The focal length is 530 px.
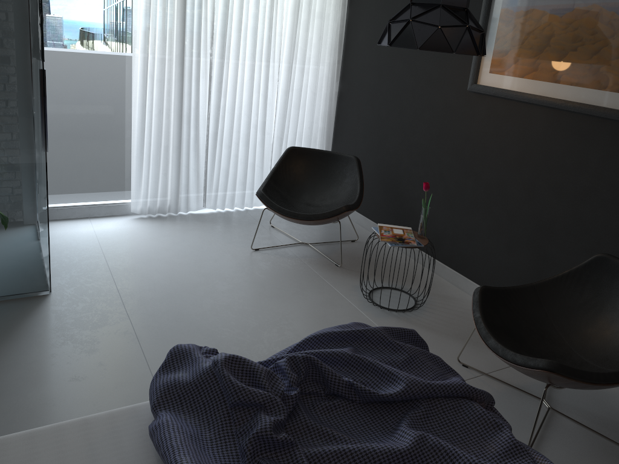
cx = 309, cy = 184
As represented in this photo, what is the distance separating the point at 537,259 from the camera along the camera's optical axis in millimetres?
3147

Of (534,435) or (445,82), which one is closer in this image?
(534,435)

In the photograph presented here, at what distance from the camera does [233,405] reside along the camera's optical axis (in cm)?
147

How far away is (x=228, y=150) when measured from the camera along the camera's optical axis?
180 inches

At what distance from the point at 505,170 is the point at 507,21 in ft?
2.96

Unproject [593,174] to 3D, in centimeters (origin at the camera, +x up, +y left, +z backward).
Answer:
(5, -150, -281)

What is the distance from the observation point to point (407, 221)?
4.16 m

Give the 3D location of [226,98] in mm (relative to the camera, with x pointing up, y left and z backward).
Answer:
(720, 694, -4488)

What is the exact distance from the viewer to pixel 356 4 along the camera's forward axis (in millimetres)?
4629

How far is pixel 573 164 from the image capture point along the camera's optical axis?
2.91 m

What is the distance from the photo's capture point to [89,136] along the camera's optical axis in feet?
13.6

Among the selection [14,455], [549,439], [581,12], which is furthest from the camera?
[581,12]

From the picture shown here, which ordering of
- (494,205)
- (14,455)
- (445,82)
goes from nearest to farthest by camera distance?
1. (14,455)
2. (494,205)
3. (445,82)

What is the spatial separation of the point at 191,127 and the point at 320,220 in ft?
4.74

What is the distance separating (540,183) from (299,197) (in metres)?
1.81

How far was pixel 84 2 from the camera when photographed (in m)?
3.85

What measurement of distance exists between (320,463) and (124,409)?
25.4 inches

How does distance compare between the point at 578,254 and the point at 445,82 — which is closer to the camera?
the point at 578,254

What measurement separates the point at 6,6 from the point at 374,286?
2.65m

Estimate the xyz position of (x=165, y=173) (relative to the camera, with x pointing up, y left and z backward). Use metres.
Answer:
(0.09, 1.18, -4.37)

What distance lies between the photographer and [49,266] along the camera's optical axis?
120 inches

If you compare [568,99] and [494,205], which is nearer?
[568,99]

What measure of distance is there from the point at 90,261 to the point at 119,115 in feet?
4.10
